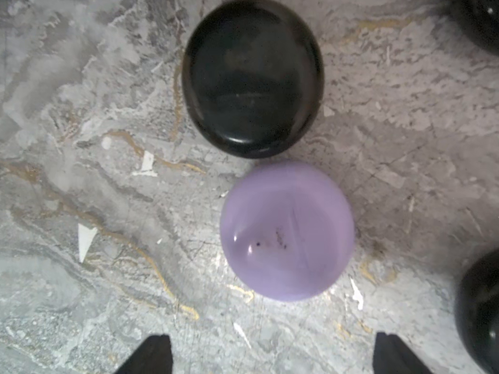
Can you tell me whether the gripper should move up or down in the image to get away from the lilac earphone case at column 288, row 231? down
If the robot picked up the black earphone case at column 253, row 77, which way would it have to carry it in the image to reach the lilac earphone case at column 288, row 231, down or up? down
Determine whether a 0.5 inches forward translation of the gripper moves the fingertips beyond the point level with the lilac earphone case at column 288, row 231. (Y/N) N
